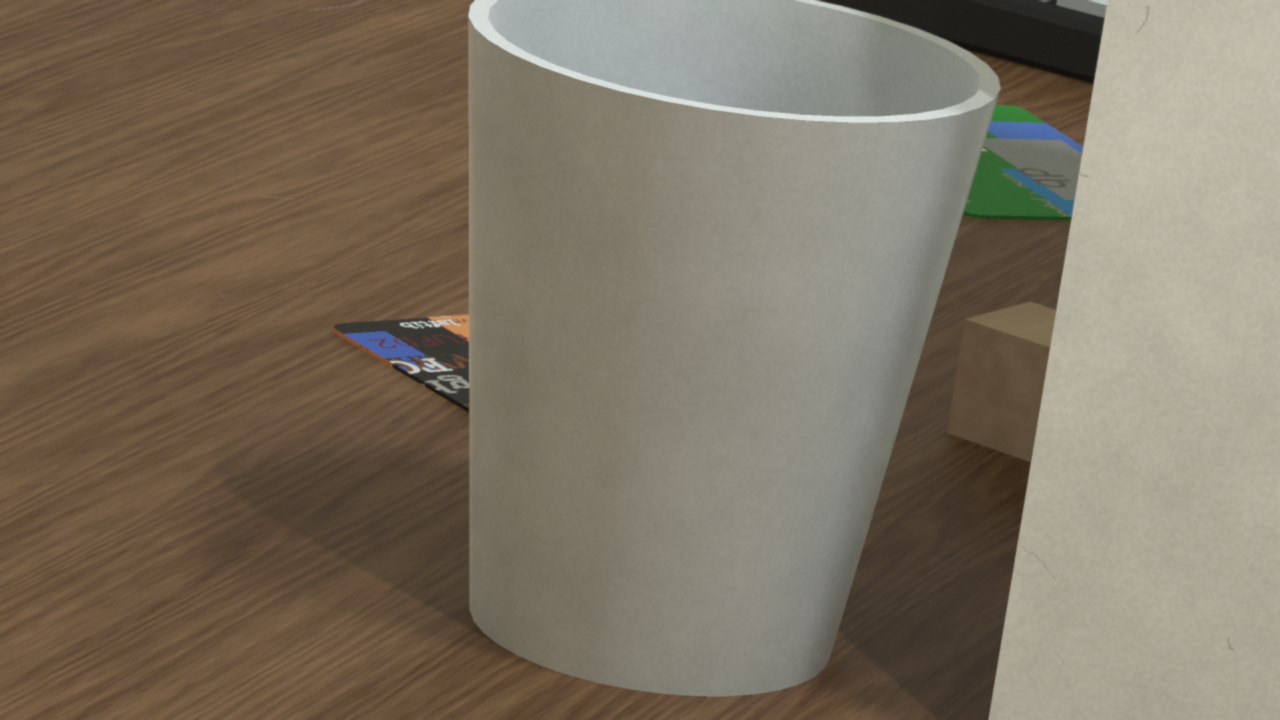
70 inches: is the point at (x=928, y=25) farther than that from the camera? Write 1 for yes and 0 for no. 0
What's the distance to the point at (x=474, y=585) from the camera position (inches)? No need to be exact. ~34 inches
Report the point-to-point distance between the cup @ (x=697, y=320) and the point at (x=838, y=28). Give it in inches. No need to be exact. ~3 inches
